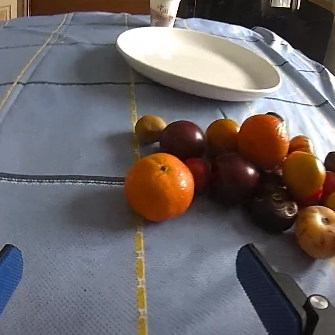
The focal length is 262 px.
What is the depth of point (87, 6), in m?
1.153
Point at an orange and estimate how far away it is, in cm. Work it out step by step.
Position in the image: (159, 186)
Edges: (126, 198), (193, 175)
Apparent size = sqrt((193 - 126)^2 + (198 - 175)^2) = 71 px
Physical size ≈ 4.8 cm
Depth = focal length * physical size / apparent size = 262 * 4.8 / 71 = 17.7 cm
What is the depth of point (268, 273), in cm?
8.0
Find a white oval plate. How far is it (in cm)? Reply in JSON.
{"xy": [197, 63], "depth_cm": 39.5}
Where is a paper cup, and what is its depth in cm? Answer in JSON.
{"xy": [164, 9], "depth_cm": 49.8}
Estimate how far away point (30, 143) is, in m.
0.237
